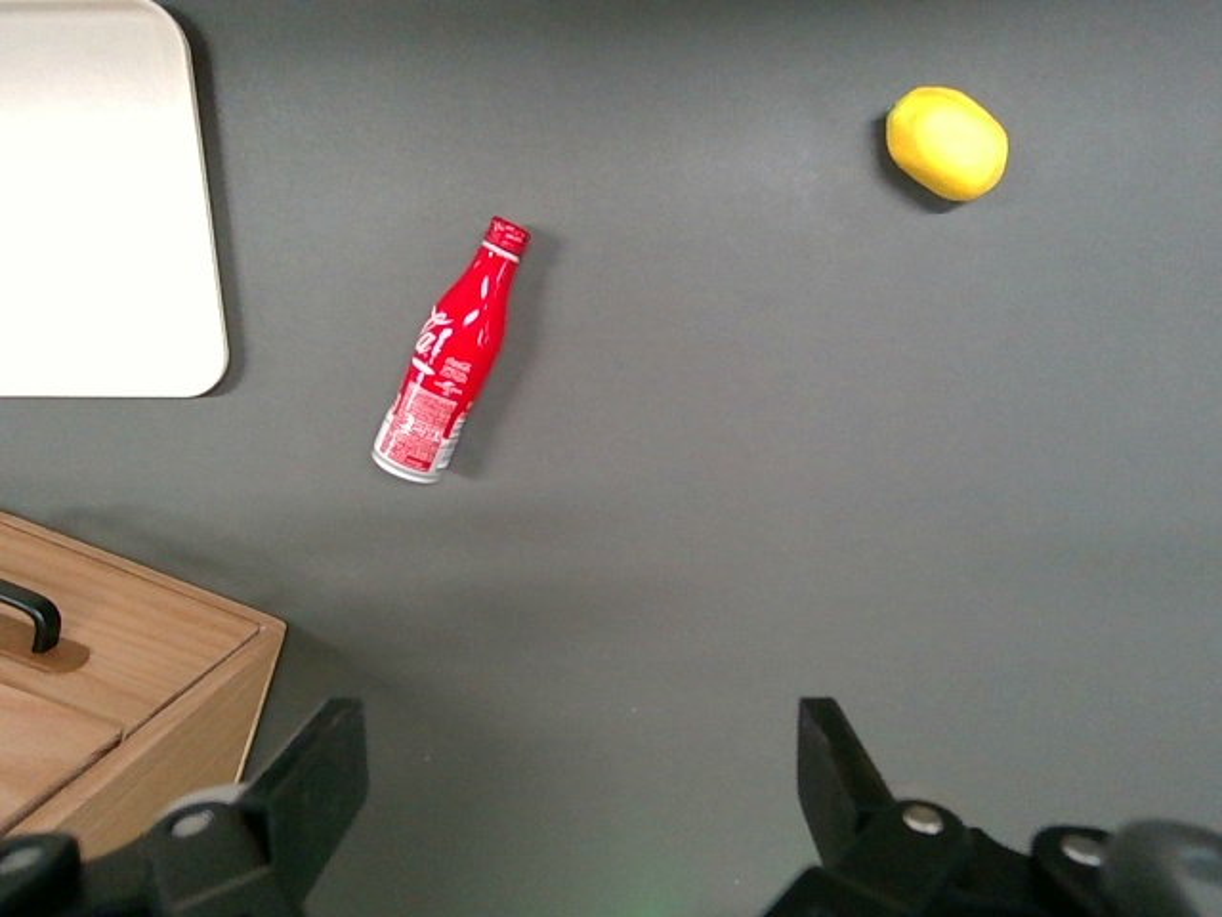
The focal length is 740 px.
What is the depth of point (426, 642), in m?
0.583
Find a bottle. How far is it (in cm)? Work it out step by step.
Location: (464, 329)
Edges: (399, 475), (512, 224)
Size in the image = √((512 − 399)² + (475 − 224)²) = 275 px
Physical size ≈ 18.7 cm
Depth = focal length × physical size ÷ size in the image = 740 × 18.7 ÷ 275 = 50.3 cm
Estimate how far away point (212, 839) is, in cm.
9.3
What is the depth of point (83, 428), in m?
0.557
